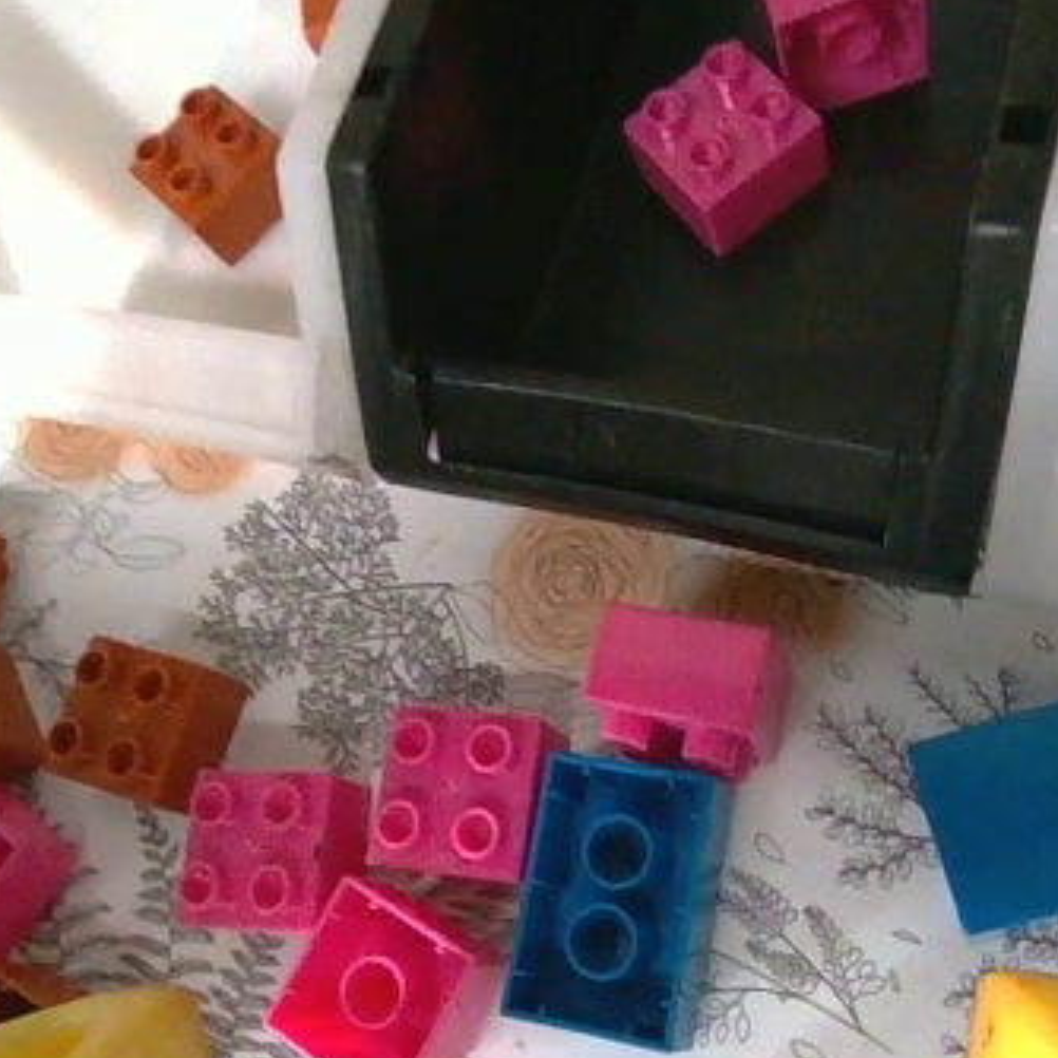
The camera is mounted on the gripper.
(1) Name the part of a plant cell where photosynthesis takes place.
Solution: Photosynthesis takes place in the chloroplasts.
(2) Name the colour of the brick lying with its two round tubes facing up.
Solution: Blue
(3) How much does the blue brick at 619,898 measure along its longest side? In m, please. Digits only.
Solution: 0.048
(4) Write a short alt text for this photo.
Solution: Colourful toy bricks lie on a floral-patterned surface and in two open bins, one dark and one white.
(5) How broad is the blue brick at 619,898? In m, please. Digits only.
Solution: 0.034
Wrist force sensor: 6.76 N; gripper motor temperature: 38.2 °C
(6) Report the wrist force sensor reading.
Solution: The wrist force sensor reads 6.76 N.
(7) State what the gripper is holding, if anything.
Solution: The gripper isn't holding anything.
